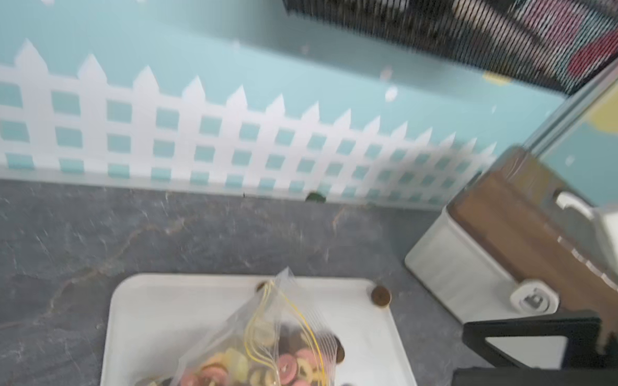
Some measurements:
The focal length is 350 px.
which is nearer, the spot at pixel column 526, row 261 or the spot at pixel column 29, row 302
=> spot at pixel column 29, row 302
Check if the spot at pixel column 457, row 320 is closer to camera than the spot at pixel column 31, row 208. Answer yes or no.
=> no
Can you tell me whether the spot at pixel column 267, row 215 or the spot at pixel column 562, row 247 is closer to the camera?
=> spot at pixel column 562, row 247
Compute the depth of the spot at pixel column 351, row 307 in camera coordinates. (Unit: inches)
=> 20.4
